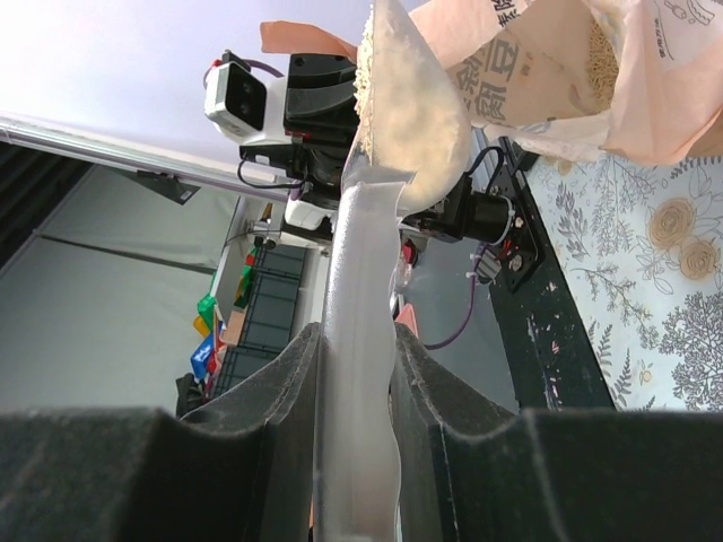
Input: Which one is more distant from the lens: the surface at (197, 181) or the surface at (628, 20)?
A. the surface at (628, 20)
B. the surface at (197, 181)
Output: B. the surface at (197, 181)
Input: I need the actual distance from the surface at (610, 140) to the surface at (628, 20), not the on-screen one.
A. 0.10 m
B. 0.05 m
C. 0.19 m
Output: B. 0.05 m
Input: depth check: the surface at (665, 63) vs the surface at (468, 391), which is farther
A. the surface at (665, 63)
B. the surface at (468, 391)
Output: A. the surface at (665, 63)
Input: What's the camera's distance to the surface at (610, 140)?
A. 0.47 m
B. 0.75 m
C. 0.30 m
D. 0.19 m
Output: D. 0.19 m
